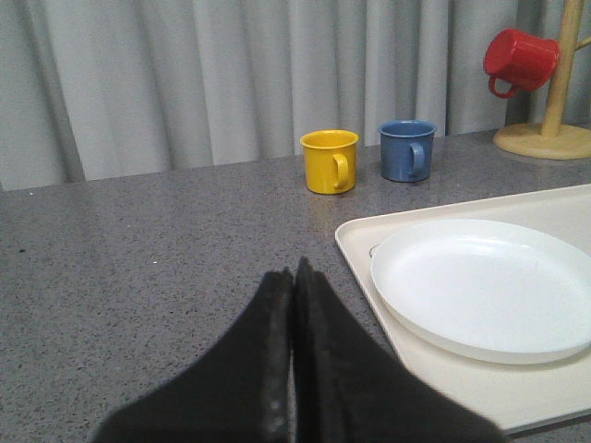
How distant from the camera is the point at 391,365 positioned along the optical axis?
0.246ft

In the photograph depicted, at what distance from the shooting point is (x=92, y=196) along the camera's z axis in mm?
660

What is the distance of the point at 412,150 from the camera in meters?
0.602

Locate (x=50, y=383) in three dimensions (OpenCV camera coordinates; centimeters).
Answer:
(-17.8, 13.2, 33.0)

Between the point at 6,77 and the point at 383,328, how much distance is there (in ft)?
2.038

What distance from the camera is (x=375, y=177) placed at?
65.3 centimetres

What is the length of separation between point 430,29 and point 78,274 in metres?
0.624

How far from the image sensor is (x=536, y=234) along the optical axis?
43.2cm

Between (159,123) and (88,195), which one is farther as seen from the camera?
(159,123)

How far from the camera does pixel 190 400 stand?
0.062 metres

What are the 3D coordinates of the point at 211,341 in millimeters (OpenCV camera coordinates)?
(-68, 114, 367)

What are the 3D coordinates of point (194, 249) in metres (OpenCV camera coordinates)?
(-0.111, 0.053, 0.494)

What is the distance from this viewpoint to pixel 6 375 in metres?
0.340

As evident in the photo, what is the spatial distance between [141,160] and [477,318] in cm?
55.3

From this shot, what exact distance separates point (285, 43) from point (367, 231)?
0.362 metres

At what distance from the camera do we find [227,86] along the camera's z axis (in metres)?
0.707

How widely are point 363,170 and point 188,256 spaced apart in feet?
1.026

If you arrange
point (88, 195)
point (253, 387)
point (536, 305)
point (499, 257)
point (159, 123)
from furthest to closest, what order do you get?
point (159, 123)
point (88, 195)
point (499, 257)
point (536, 305)
point (253, 387)

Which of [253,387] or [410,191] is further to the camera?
[410,191]

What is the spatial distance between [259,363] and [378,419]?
0.022 m

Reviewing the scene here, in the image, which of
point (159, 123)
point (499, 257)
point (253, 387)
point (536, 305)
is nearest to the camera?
point (253, 387)

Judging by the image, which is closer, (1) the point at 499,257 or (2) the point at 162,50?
(1) the point at 499,257

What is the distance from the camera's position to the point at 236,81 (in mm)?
706
